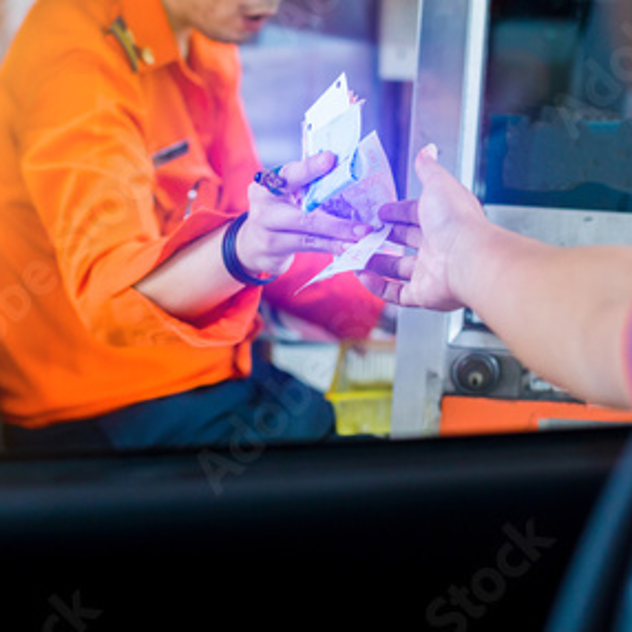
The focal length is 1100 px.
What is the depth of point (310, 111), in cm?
114.1
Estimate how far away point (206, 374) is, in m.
1.218
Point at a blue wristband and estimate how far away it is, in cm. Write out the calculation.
Position in the image: (233, 255)
Edge pixels: (228, 226), (248, 283)
Size in the image = sqrt((248 - 228)**2 + (283 - 226)**2) = 60 px
True size ~ 6.5 cm
Depth = focal length * true size / size in the image = 1100 * 6.5 / 60 = 119.2 cm
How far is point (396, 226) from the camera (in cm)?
115.9
